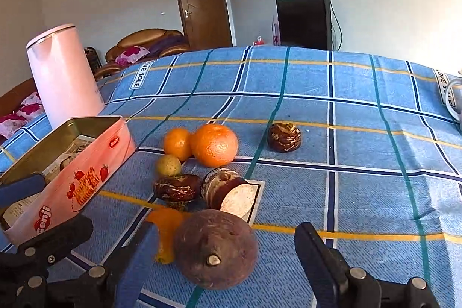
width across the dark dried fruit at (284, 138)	36 mm
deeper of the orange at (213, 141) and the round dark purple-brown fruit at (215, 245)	the orange
